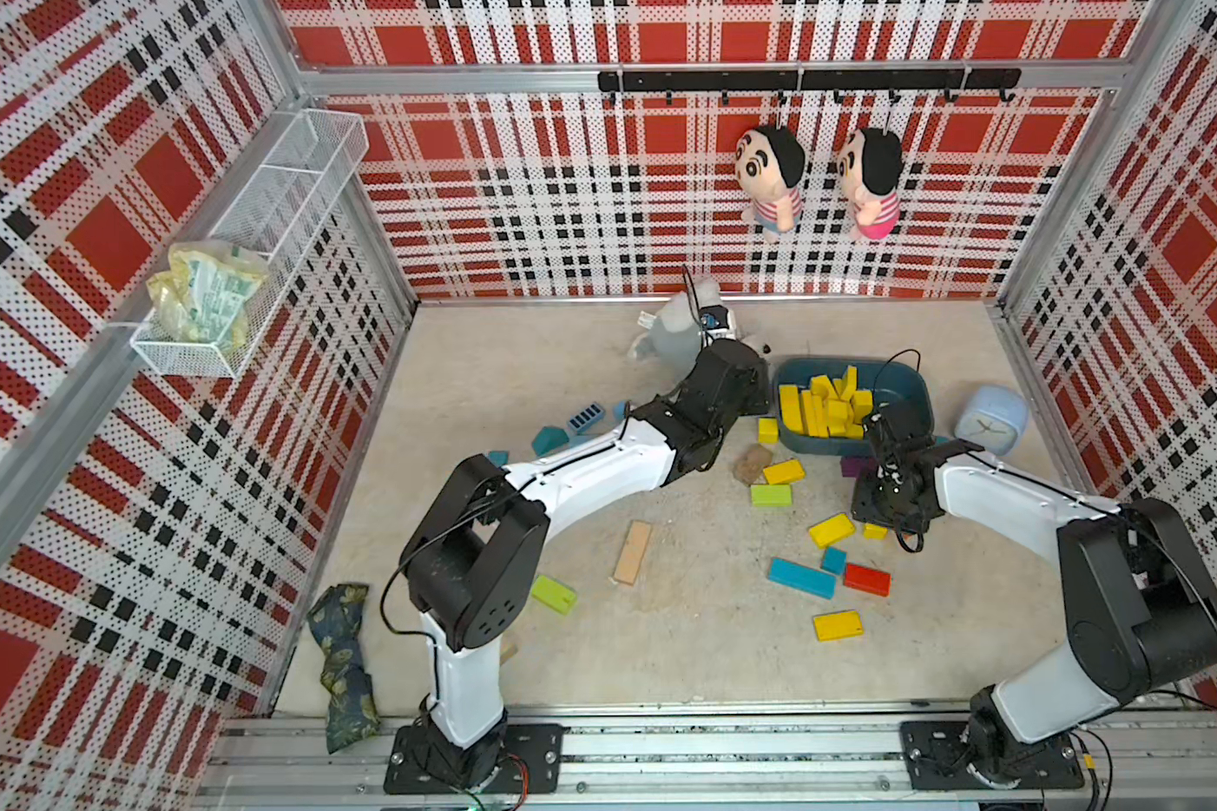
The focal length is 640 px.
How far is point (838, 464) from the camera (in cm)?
101.0
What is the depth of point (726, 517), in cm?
95.2
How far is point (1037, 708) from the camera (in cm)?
59.7
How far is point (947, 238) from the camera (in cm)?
118.6
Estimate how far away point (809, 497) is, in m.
0.976
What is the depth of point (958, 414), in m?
1.011
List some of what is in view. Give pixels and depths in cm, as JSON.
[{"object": "yellow block", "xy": [840, 625], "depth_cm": 84.6}, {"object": "red rectangular block", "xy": [875, 583], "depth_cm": 88.6}, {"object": "long natural wood block", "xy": [628, 570], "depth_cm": 89.2}, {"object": "long teal block", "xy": [792, 575], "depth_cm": 89.2}]
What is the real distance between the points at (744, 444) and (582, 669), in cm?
41.1
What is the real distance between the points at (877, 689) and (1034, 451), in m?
0.467
